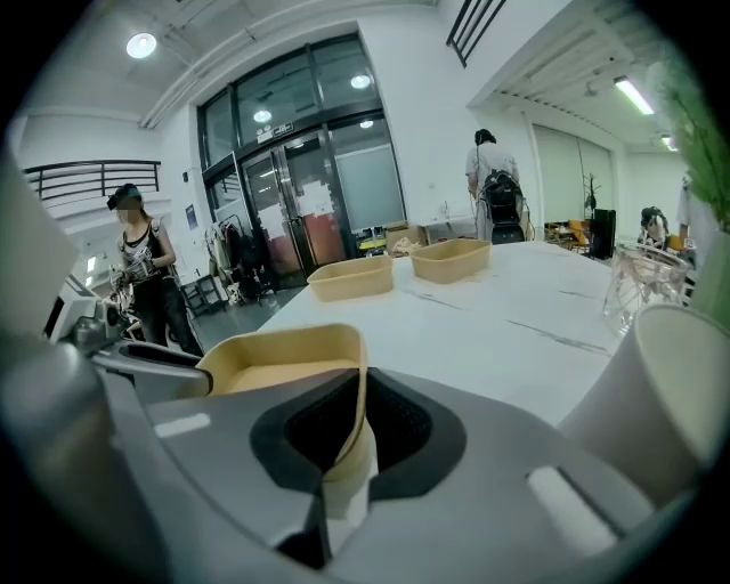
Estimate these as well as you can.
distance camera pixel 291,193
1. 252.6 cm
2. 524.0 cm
1. 252.6 cm

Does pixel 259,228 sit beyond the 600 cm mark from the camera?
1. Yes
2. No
2. No

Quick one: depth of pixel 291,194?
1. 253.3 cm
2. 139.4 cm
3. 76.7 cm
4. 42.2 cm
1. 253.3 cm

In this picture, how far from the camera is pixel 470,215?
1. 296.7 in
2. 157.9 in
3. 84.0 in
3. 84.0 in

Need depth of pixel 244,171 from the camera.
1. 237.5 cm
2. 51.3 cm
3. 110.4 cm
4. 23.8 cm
1. 237.5 cm

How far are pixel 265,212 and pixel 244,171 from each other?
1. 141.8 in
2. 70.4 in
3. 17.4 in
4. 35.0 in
4. 35.0 in

